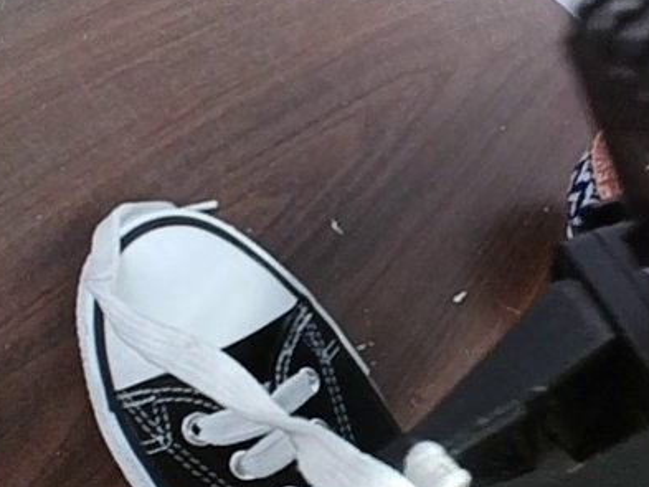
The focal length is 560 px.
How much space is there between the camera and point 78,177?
21.0cm

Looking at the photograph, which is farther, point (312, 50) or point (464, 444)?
point (312, 50)

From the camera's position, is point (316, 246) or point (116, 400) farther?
point (316, 246)

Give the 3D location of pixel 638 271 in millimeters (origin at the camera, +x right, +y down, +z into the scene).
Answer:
(70, 7, 110)

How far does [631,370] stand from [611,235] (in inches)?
1.37

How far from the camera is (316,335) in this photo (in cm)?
18.5

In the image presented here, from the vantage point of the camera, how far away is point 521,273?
0.286 metres

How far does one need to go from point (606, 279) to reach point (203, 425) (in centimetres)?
11.3

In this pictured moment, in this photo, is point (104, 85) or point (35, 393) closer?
point (35, 393)

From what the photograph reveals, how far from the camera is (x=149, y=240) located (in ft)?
0.552

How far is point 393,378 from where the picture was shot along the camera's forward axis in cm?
22.8

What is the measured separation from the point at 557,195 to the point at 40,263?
29.2 cm

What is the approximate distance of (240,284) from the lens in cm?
17.8

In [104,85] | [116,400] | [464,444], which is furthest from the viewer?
[104,85]

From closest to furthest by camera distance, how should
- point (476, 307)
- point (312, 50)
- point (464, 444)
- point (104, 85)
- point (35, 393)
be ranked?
point (464, 444) → point (35, 393) → point (104, 85) → point (476, 307) → point (312, 50)

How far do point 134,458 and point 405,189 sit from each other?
7.33 inches

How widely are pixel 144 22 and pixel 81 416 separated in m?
0.188

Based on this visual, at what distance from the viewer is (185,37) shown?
0.865ft

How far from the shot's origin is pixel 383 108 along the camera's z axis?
298 mm

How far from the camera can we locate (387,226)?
0.861 ft

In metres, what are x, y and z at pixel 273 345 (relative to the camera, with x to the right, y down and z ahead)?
(-0.016, 0.032, 0.174)

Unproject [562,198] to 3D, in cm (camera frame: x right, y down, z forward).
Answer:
(15.1, -2.8, 33.1)

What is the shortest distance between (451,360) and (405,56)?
0.621 ft
